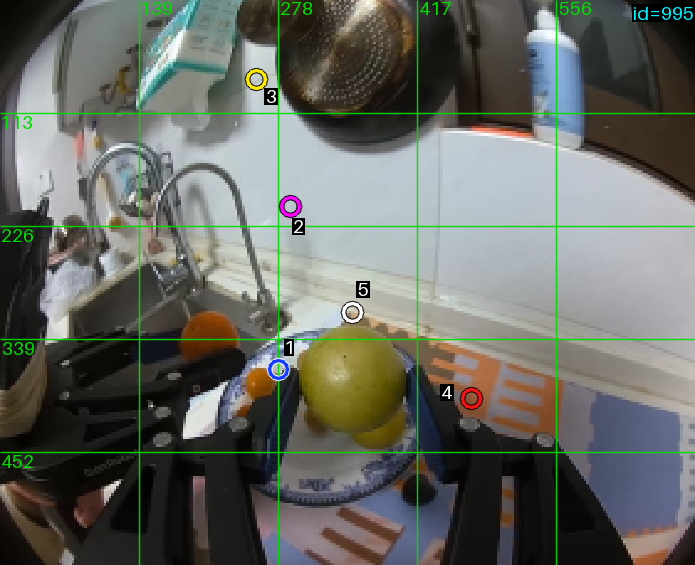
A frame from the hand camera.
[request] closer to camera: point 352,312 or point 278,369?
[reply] point 278,369
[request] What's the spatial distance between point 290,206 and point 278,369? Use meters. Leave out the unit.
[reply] 0.239
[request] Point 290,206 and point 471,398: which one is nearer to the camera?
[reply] point 471,398
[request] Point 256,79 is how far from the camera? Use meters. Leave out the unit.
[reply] 0.304
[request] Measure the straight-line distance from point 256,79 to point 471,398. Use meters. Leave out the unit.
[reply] 0.506
